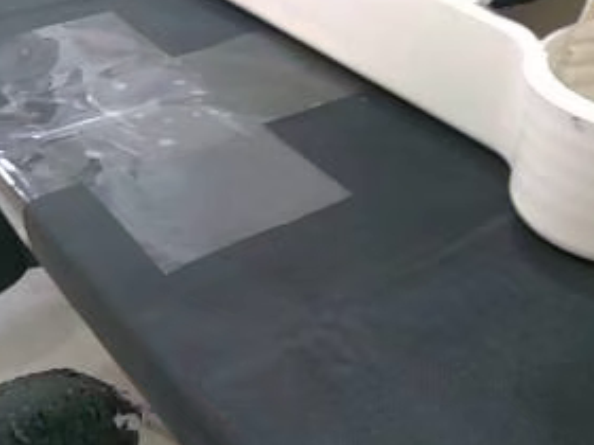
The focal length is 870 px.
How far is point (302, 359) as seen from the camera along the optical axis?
0.670ft

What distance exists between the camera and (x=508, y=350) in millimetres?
202

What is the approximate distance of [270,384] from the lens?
0.20 meters

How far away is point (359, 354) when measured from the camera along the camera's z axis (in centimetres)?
20.4

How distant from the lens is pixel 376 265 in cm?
23.4

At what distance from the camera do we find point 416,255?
23.6cm

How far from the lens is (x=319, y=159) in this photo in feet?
0.92

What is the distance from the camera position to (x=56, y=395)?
8.7 centimetres

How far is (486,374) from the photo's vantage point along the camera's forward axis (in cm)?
19.6
